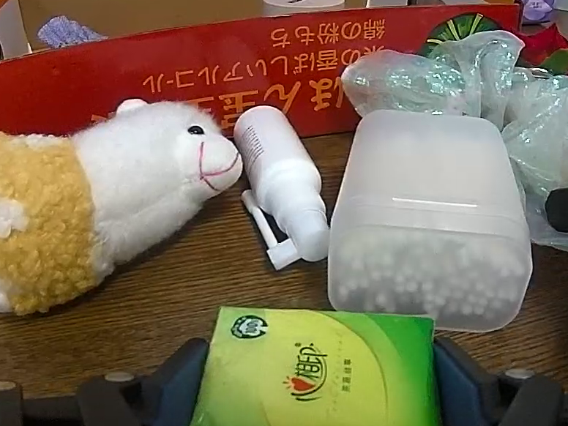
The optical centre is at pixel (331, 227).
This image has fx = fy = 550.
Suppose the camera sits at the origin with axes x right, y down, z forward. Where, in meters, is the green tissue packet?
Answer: [0.000, 0.042, 0.133]
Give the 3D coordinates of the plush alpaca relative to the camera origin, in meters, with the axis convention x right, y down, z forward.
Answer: [-0.085, -0.005, 0.166]
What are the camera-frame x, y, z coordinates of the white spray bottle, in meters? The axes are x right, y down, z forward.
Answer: [-0.017, -0.017, 0.217]
